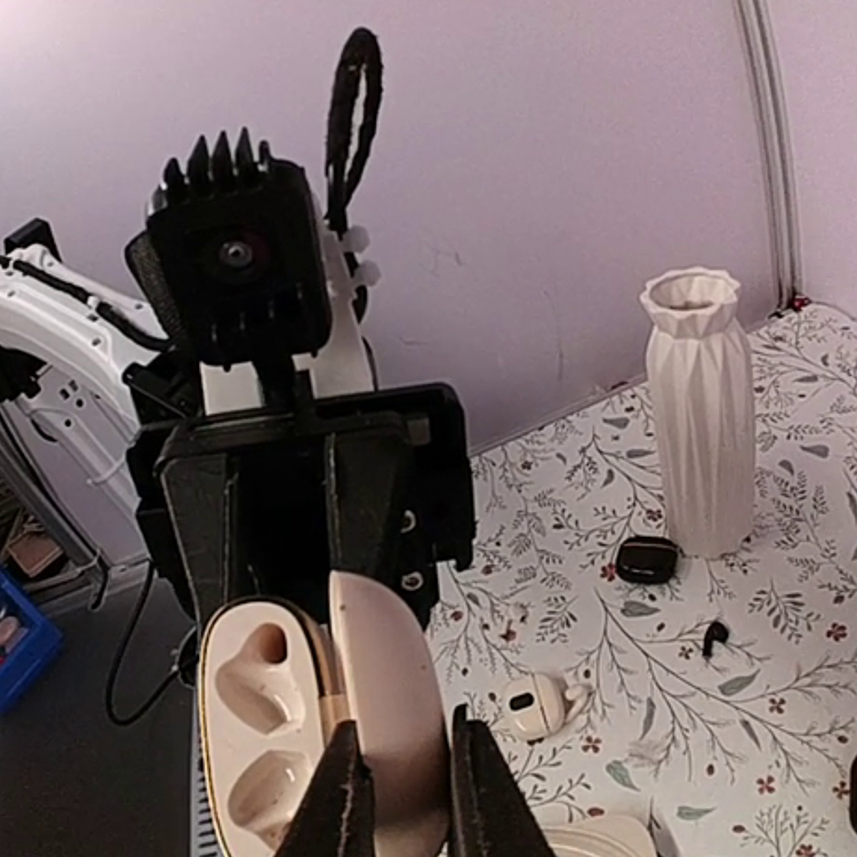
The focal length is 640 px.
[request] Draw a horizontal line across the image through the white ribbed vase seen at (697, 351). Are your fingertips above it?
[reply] No.
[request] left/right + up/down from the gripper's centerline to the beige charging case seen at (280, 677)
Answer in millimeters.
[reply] Translate 23 mm left and 3 mm up.
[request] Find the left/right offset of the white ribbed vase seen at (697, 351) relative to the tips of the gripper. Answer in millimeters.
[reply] 195 mm right, approximately.
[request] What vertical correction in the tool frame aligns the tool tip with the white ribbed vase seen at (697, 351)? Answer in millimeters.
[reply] The gripper should go 37 mm down.
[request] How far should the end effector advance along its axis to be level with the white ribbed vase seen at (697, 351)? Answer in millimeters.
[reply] 311 mm ahead.
